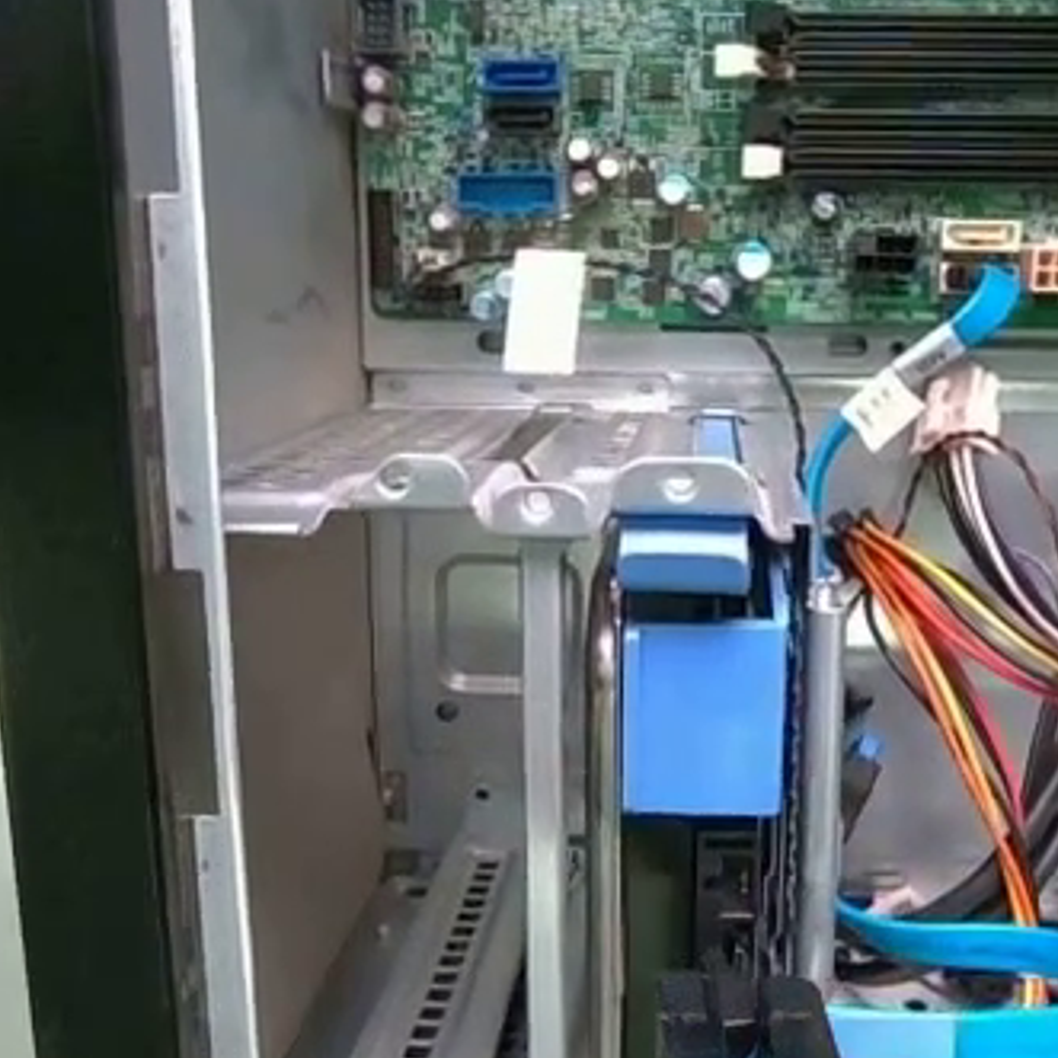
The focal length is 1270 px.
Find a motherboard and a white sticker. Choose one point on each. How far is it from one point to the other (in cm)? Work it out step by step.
Motherboard: at (794, 36), depth ≈ 27.4 cm
White sticker: at (544, 311), depth ≈ 23.5 cm
Offset across the image ≈ 8.4 cm
Depth offset = 27.4 - 23.5 = 3.9 cm
Distance = sqrt(offset across the image^2 + depth offset^2) = sqrt(8.4^2 + 3.9^2) = 9.3 cm
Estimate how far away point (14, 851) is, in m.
0.16
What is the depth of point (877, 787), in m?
0.33
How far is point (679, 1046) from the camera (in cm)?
13.1
